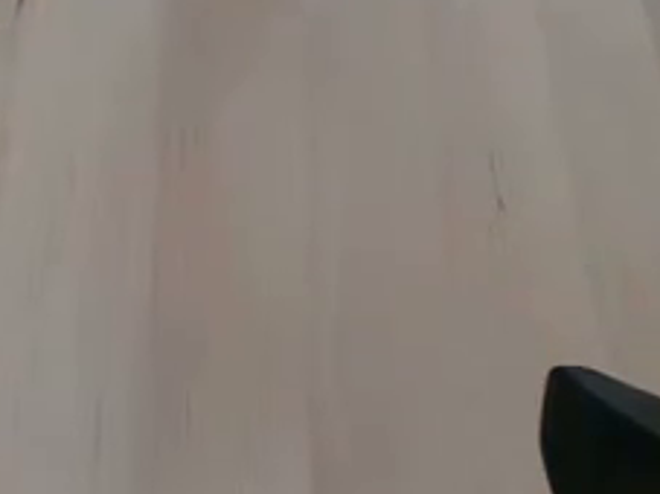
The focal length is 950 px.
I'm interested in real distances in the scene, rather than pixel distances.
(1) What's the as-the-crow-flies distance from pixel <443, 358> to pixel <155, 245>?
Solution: roughly 91 millimeters
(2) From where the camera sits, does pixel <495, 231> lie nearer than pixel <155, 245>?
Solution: no
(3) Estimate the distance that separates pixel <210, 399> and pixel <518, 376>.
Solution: roughly 95 millimeters
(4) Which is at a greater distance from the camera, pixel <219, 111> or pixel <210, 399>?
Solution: pixel <219, 111>
